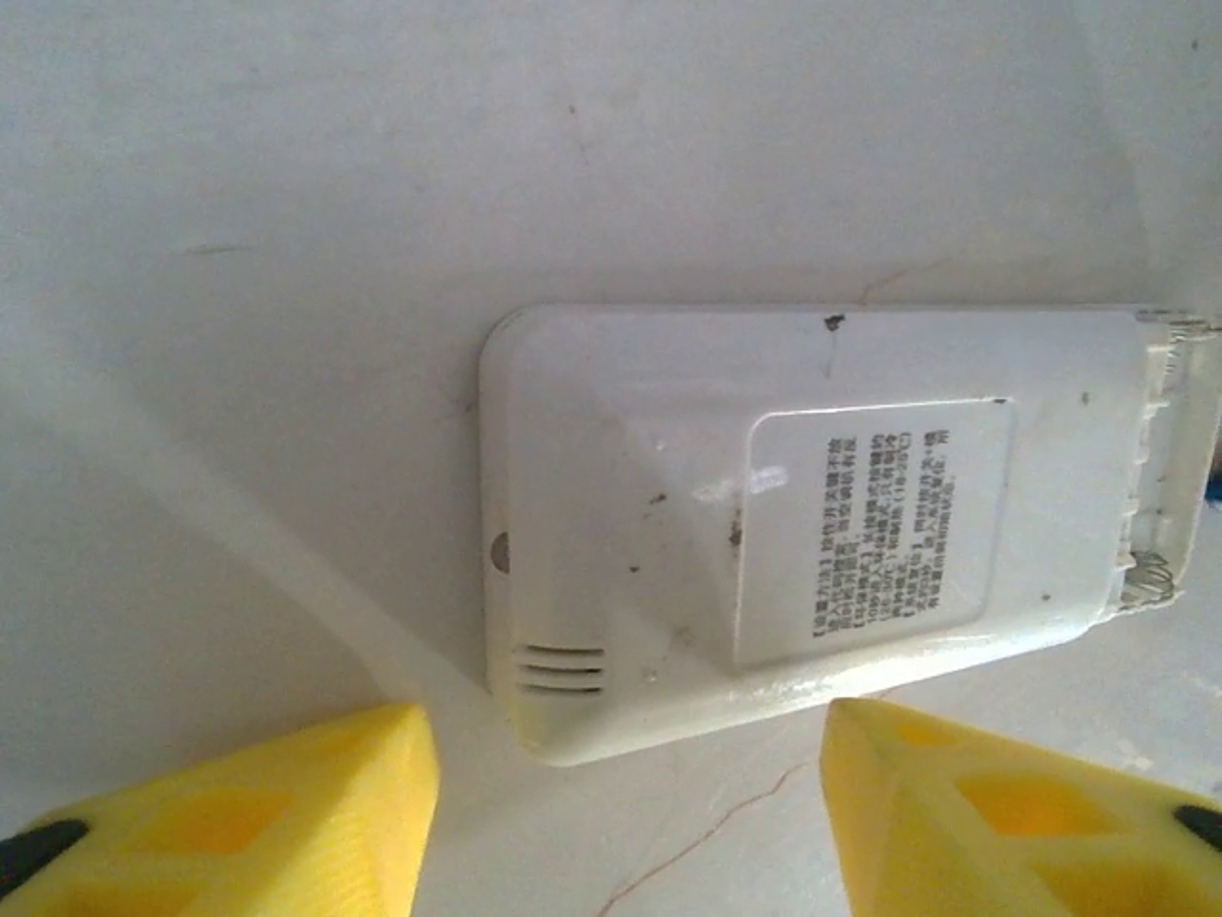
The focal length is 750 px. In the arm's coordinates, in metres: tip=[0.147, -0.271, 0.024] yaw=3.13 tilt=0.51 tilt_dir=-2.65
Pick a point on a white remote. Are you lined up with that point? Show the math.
White remote: pixel (802, 526)
Where the gripper would land: (624, 737)
Offset right in the image: about 0.019 m
Offset up in the image: about 0.027 m
Image right, in the arm's axes = (cos(yaw), sin(yaw)) = (cos(3.13), sin(3.13)) = (-1.000, 0.012)
Image up, in the arm's axes = (-sin(yaw), cos(yaw)) = (-0.012, -1.000)
Move = offset right * image right + offset up * image up = 0.019 * (-1.000, 0.012) + 0.027 * (-0.012, -1.000) = (-0.019, -0.027) m
Goal = tip + move = (0.147, -0.271) + (-0.019, -0.027) = (0.128, -0.298) m
Distance to move = sqrt((-0.019)^2 + (-0.027)^2) = 0.033 m
Lined up (within 0.02 m)? 0.033 >= 0.02, so no
